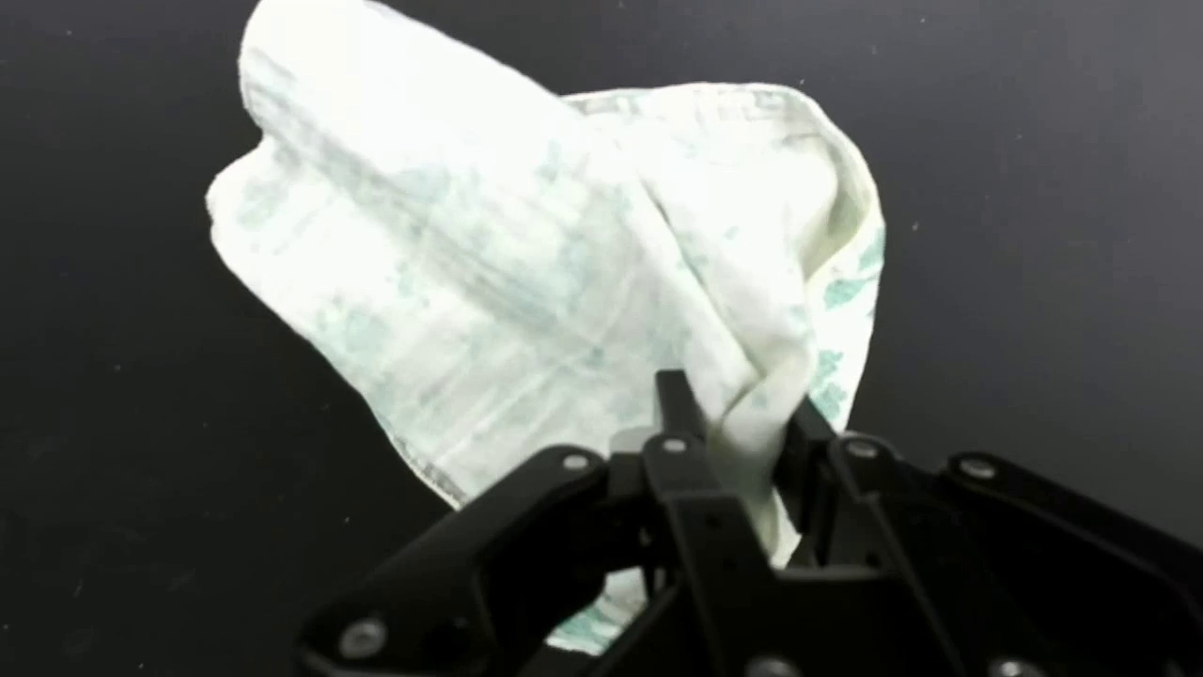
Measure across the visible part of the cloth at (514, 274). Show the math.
Physical size ≈ 18.0 cm
Edges: (209, 212), (867, 347)
Size in the image = √((867 − 209)² + (347 − 212)²) = 672 px
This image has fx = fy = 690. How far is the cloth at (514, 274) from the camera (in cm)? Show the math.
Distance from the camera = focal length × physical size ÷ size in the image = 690 × 18.0 ÷ 672 = 18.5 cm
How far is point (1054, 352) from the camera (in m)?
0.227
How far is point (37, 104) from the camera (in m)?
0.187
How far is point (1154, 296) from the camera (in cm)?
22.4
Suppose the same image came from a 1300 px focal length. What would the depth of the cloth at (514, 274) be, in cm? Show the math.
Distance from the camera = focal length × physical size ÷ size in the image = 1300 × 18.0 ÷ 672 = 34.8 cm
